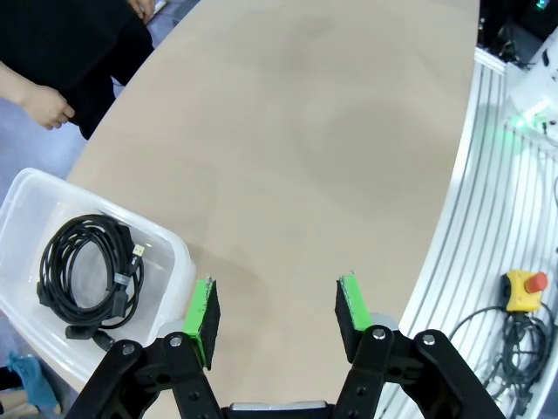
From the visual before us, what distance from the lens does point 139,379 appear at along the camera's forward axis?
0.294 feet

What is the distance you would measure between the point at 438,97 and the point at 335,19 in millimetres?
257

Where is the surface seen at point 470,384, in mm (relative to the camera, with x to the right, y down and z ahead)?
(58, 51, 72)

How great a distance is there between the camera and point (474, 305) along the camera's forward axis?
0.530 meters

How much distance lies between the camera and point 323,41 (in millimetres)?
530

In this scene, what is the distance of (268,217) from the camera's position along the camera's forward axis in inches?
17.59

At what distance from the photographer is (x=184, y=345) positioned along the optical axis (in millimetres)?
97

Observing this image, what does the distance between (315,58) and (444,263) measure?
0.459 metres

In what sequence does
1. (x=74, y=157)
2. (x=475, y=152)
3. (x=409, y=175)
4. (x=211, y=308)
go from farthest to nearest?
(x=74, y=157), (x=475, y=152), (x=409, y=175), (x=211, y=308)

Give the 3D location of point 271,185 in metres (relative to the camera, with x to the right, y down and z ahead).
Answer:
(-0.009, -0.043, 0.459)

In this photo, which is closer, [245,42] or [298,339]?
[298,339]

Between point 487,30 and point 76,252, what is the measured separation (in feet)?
7.612

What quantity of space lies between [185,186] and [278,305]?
0.224m

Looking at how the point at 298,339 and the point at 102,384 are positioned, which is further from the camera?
the point at 298,339

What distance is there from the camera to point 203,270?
1.414ft

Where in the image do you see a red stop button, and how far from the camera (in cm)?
(528,286), 45.8 cm

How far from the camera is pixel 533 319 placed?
19.06 inches

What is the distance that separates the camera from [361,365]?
86mm
